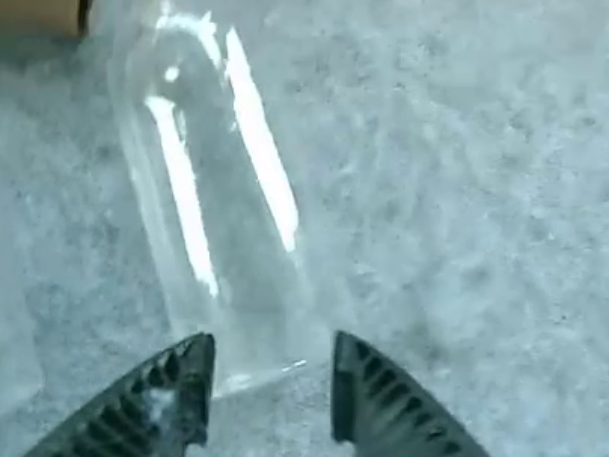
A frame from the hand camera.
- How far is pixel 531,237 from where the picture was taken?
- 22cm or so.
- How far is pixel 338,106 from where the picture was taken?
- 21cm or so.
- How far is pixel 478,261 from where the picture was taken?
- 21cm or so.
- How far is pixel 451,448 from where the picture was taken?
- 10cm or so.
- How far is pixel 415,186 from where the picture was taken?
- 21cm or so.
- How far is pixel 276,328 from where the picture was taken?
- 19cm or so.
